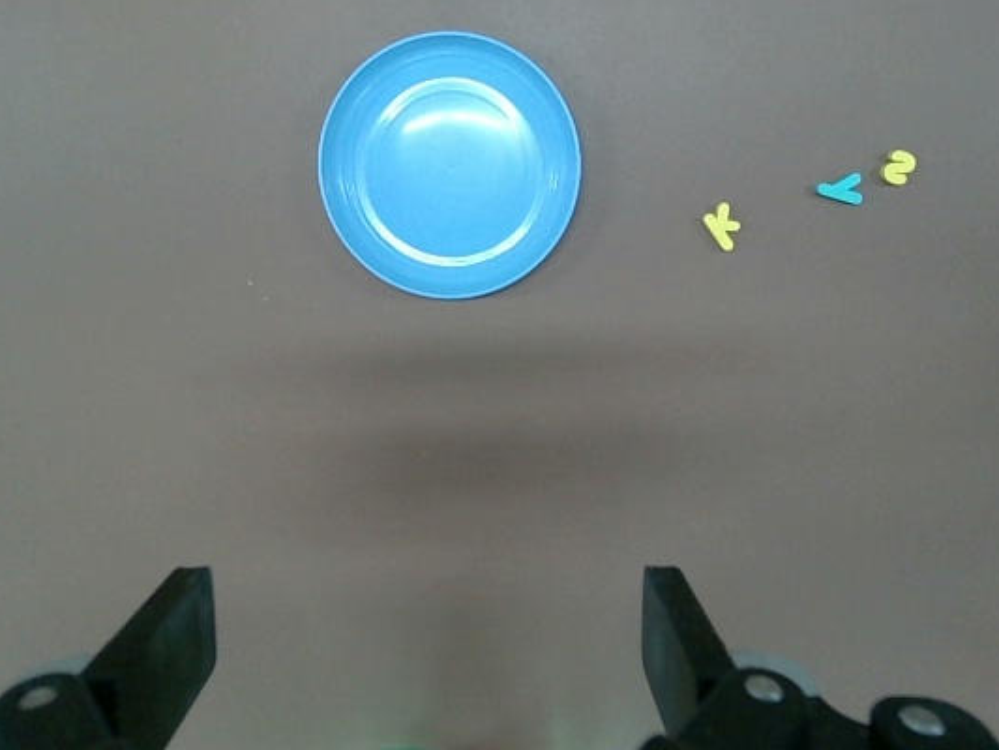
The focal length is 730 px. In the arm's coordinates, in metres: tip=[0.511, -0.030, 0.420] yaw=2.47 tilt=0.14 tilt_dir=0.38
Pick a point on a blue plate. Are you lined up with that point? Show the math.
Blue plate: pixel (452, 167)
Where the gripper would land: (499, 279)
Offset right in the picture ≈ -0.036 m
Offset up in the picture ≈ 0.085 m
Picture right, in the arm's axes = (cos(yaw), sin(yaw)) = (cos(2.47), sin(2.47)) = (-0.783, 0.622)
Picture up, in the arm's axes = (-sin(yaw), cos(yaw)) = (-0.622, -0.783)
Move = offset right × picture right + offset up × picture up = -0.036 × (-0.783, 0.622) + 0.085 × (-0.622, -0.783) = (-0.025, -0.089) m
Goal = tip + move = (0.511, -0.030) + (-0.025, -0.089) = (0.486, -0.119) m
Length of the move = √((-0.025)² + (-0.089)²) = 0.092 m
Lined up (within 0.02 m)? 0.092 ≥ 0.02, so no
